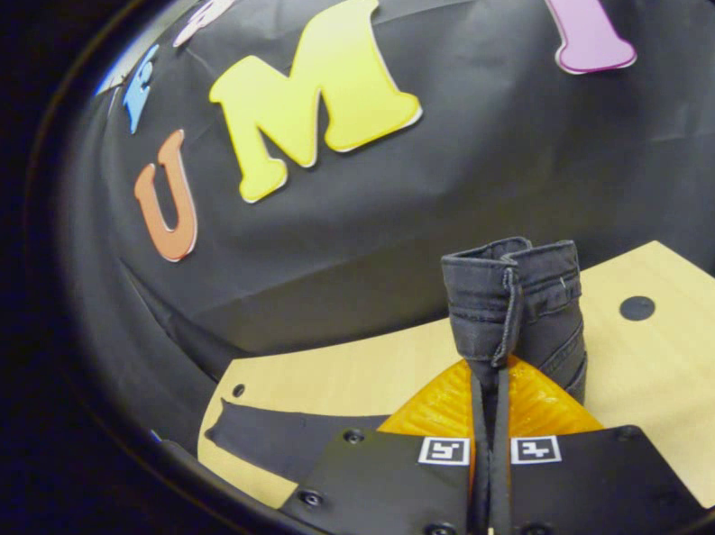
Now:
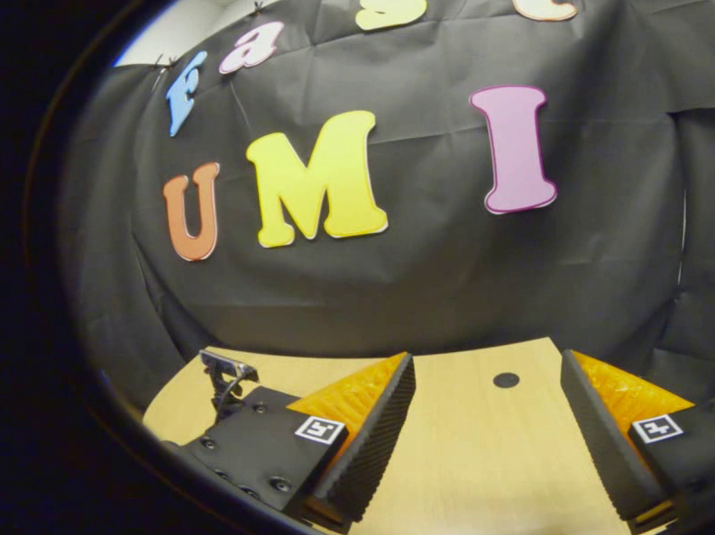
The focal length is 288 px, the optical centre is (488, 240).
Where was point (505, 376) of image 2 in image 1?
[633, 301]
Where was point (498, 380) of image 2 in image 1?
[626, 310]
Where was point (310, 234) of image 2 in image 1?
[308, 160]
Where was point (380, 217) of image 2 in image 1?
[408, 104]
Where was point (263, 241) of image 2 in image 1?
[248, 195]
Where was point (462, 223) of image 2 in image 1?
[531, 88]
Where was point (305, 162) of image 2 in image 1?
[286, 72]
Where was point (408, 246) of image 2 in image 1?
[460, 133]
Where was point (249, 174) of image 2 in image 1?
[216, 118]
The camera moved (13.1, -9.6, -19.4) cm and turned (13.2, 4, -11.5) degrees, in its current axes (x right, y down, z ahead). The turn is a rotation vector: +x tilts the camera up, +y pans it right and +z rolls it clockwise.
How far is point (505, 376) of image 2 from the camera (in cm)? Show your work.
Match in image 1: (633, 301)
Lens distortion: too large to triangulate
Depth by eye ≈ 55.7 cm
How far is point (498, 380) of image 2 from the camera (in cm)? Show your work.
Match in image 1: (626, 310)
Lens distortion: too large to triangulate
Depth by eye ≈ 54.2 cm
